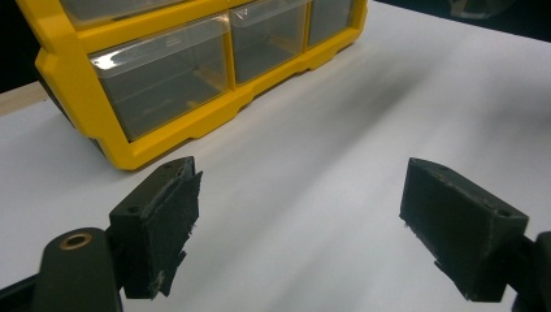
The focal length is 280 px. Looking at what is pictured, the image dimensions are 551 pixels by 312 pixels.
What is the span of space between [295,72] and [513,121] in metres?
0.26

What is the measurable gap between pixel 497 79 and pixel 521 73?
4.7cm

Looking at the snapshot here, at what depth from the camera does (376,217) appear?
8.96 inches

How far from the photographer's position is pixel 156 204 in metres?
0.07

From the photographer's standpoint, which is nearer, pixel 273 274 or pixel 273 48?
pixel 273 274

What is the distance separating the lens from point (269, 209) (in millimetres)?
231

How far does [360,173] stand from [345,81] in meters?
0.16

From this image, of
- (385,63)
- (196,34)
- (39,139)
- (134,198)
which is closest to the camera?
(134,198)

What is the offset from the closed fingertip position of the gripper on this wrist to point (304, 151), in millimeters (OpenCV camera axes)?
(19, -12, 164)

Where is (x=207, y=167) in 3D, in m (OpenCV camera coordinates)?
(-0.063, 0.010, 0.261)

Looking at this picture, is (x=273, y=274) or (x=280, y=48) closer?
(x=273, y=274)

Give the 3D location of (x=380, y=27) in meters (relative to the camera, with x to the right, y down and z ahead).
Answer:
(0.181, -0.222, 0.486)

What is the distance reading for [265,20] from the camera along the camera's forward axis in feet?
0.94

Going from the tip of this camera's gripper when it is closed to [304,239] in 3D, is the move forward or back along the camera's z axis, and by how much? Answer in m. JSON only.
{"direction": "forward", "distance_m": 0.100}

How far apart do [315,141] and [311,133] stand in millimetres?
12

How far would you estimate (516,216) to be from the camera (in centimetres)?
6.4

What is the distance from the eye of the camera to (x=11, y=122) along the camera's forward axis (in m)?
0.29

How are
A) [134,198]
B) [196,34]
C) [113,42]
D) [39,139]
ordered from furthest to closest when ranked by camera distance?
[39,139]
[196,34]
[113,42]
[134,198]

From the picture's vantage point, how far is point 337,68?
0.39 metres

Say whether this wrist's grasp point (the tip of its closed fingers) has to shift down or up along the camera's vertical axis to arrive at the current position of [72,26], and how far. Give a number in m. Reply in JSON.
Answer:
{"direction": "up", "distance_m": 0.082}

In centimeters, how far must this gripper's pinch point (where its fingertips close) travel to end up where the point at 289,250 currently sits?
11.3

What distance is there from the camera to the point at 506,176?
26.1cm

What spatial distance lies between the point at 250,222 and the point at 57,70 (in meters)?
0.16

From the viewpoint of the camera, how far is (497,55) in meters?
0.43

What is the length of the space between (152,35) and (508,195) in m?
0.32

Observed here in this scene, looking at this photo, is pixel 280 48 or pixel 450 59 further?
pixel 450 59

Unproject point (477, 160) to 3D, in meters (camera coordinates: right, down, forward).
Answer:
(0.198, 0.004, 0.274)
